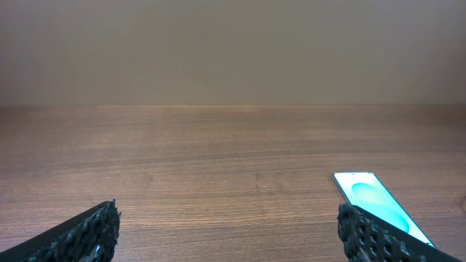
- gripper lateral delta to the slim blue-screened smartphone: Right 19.7 centimeters.
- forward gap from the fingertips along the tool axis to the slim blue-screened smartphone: 20.0 centimeters.
